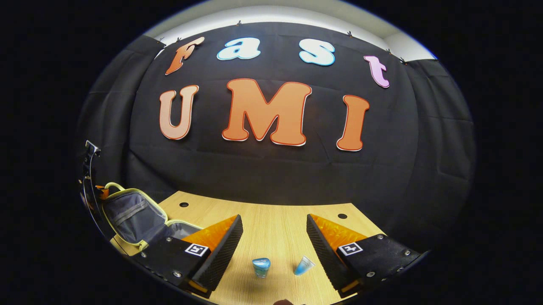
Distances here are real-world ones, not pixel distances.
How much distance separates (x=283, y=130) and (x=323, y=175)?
304 millimetres

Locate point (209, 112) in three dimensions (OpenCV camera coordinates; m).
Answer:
(-0.280, -0.219, 0.527)

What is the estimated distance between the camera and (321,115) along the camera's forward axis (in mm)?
529

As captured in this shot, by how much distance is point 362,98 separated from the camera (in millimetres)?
505

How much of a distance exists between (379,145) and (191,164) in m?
0.990

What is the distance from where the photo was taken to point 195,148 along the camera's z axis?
57.1 centimetres

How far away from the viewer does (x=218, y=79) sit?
496mm

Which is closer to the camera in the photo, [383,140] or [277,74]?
[277,74]

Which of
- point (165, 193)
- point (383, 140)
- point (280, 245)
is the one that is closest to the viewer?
point (280, 245)

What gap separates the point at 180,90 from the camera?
49.9 centimetres

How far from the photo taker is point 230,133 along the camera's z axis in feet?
1.808

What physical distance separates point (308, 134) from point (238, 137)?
0.967 ft

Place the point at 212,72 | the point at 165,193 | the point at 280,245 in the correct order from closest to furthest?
1. the point at 280,245
2. the point at 212,72
3. the point at 165,193

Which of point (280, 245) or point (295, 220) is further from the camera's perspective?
point (295, 220)

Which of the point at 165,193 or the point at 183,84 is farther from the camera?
the point at 165,193

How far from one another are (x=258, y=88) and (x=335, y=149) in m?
0.448

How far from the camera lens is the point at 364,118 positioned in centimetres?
52.9

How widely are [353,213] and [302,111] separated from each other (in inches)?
26.62

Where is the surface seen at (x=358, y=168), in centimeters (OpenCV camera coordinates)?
(44.2, 7.2, 60.4)

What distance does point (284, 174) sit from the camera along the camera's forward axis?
616 millimetres

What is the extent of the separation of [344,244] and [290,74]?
2.104 feet

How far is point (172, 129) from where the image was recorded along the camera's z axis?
21.39 inches

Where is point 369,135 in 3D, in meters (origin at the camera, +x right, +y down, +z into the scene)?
(0.479, -0.117, 0.550)
